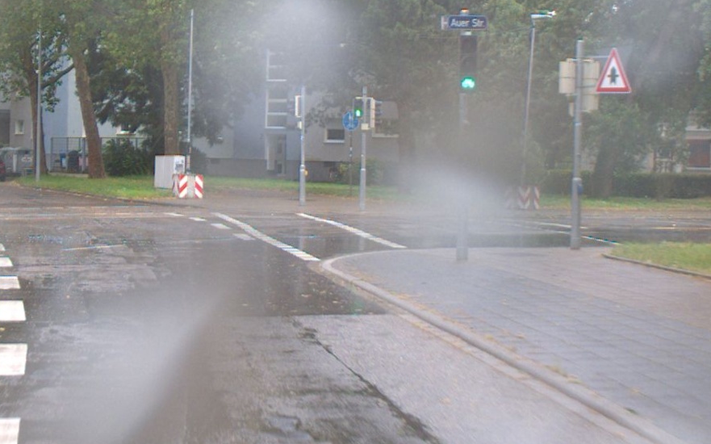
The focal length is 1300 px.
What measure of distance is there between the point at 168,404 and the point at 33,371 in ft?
4.94

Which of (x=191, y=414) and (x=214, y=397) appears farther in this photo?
(x=214, y=397)

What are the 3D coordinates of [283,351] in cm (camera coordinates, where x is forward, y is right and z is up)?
(1028, -57, -97)

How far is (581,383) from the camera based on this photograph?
9.08 meters

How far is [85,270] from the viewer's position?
1644cm

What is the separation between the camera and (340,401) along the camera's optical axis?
27.2ft

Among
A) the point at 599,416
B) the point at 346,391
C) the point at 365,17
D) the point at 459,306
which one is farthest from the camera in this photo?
the point at 365,17

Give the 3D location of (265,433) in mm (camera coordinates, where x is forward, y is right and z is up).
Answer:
(7344, -505, -1127)

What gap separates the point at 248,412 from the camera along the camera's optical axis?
25.8ft

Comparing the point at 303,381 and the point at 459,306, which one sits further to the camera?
the point at 459,306

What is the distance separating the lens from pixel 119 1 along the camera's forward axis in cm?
4546

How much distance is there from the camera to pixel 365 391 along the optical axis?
8.62 meters

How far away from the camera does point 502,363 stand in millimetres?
9938

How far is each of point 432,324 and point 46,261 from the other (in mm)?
7731

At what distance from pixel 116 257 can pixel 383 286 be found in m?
5.60

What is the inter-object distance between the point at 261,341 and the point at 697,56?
49.9 m

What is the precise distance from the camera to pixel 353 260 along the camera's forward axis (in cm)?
1884

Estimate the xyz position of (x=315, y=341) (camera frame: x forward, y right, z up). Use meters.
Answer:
(10.86, -0.33, -0.94)

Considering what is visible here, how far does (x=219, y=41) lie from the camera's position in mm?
43738

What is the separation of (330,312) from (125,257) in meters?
7.19

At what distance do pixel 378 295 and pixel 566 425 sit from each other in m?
6.72

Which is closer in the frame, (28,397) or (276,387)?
(28,397)

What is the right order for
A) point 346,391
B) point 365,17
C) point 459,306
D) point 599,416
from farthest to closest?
1. point 365,17
2. point 459,306
3. point 346,391
4. point 599,416
